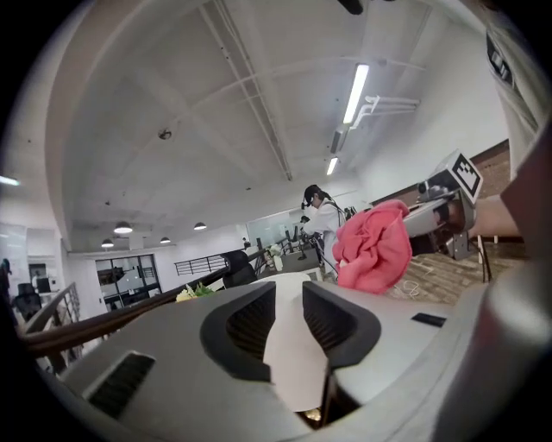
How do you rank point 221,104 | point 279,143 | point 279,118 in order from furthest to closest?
point 279,143 → point 279,118 → point 221,104

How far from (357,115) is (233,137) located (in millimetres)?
2535

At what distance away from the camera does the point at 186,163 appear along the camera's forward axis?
2.70m

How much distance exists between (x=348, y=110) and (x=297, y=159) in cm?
243.9

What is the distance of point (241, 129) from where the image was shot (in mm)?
2354

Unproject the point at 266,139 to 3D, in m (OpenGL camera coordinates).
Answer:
(-0.477, 1.885, -2.864)

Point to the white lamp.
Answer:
(297, 367)

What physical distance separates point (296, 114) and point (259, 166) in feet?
6.78

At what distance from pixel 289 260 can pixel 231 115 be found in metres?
2.79

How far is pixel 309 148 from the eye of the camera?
3.57 m

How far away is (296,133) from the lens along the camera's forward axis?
2.81 meters

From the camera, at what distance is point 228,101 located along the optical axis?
164.6cm

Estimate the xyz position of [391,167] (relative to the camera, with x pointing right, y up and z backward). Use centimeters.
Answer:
(315.3, 148.8, -310.5)

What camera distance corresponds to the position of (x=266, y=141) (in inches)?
115.20

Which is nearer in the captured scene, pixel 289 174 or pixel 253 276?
pixel 253 276

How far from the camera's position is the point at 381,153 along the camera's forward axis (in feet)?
10.75

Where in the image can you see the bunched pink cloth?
[376,245]

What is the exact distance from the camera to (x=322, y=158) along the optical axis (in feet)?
13.87

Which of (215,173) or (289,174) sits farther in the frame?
(289,174)
